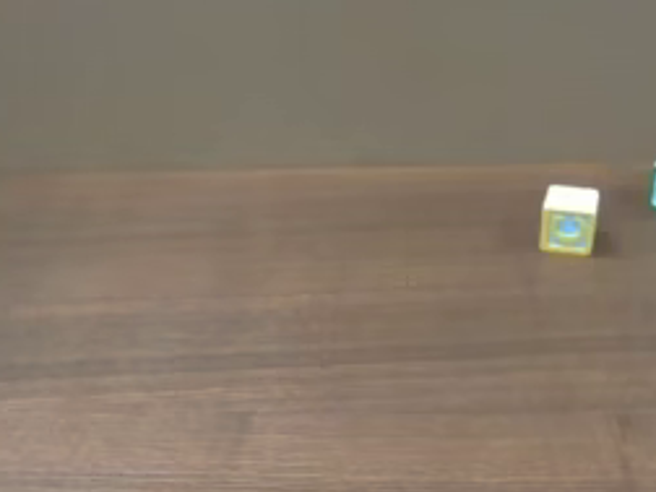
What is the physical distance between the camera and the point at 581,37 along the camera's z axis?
22.80 inches

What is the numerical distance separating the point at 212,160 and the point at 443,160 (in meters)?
0.18

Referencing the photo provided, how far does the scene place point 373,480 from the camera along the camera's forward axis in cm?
34.6

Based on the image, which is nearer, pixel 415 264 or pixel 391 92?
pixel 415 264

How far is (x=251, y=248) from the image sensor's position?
530mm

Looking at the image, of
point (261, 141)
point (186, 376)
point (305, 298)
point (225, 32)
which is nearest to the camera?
point (186, 376)

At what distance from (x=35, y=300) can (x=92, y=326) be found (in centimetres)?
5.2

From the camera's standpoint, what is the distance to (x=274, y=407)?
1.289ft

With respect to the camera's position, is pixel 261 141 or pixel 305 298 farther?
pixel 261 141

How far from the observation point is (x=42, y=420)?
39.4cm

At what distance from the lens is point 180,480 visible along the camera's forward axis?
1.158 feet

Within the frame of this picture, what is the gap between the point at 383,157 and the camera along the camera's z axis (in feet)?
2.08

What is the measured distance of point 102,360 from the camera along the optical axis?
0.43 m

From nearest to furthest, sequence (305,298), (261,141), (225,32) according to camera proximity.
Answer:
1. (305,298)
2. (225,32)
3. (261,141)

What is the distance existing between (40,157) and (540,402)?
44.7cm

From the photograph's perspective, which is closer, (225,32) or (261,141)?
(225,32)

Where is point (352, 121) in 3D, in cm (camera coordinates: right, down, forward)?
(1.8, -9.1, 62.4)

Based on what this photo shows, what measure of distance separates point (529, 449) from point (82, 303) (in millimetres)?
266

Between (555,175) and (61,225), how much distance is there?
0.34 meters

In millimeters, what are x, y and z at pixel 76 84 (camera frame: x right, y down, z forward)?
(-185, -119, 628)

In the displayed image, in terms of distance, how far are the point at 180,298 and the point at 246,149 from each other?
189 millimetres

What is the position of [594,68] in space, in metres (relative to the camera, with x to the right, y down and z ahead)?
(0.186, -0.123, 0.588)

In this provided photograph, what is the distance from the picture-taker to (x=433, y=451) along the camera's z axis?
359 millimetres
